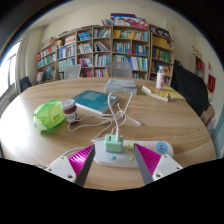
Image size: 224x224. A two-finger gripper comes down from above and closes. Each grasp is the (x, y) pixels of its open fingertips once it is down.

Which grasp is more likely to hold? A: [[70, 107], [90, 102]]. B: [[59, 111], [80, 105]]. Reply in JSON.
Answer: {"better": "B", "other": "finger_hits_object"}

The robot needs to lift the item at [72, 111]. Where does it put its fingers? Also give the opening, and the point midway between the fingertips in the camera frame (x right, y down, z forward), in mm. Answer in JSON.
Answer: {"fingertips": [[61, 115], [77, 104]], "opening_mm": 87, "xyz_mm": [-160, -8, 299]}

